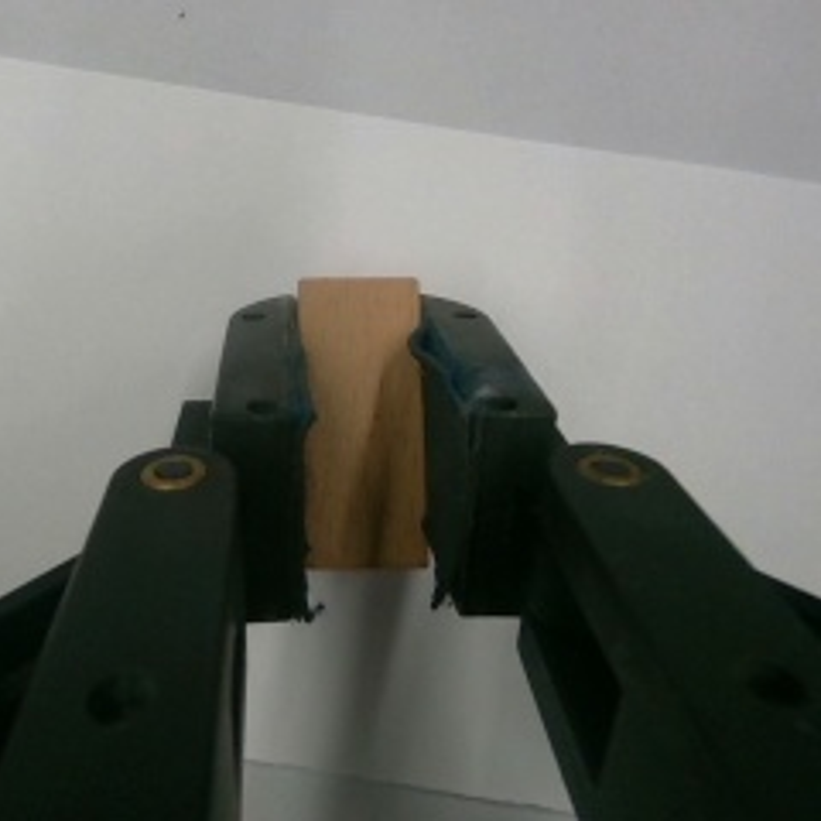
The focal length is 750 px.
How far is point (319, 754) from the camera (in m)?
0.106
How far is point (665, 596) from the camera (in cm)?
6.0
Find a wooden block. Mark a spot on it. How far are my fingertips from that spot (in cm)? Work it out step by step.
Where the fingertips would meet: pixel (348, 379), depth ≈ 10.8 cm
Wooden block: pixel (357, 313), depth ≈ 9.9 cm
Forward = object depth - fingertip depth = 9.9 - 10.8 = -0.9 cm
Right of the fingertips ≈ 0.1 cm
Down from the fingertips ≈ -0.8 cm
Straight-line distance = √(forward² + right² + down²) = √((-0.9)² + 0.1² + (-0.8)²) = 1.2 cm
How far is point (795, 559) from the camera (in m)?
0.110
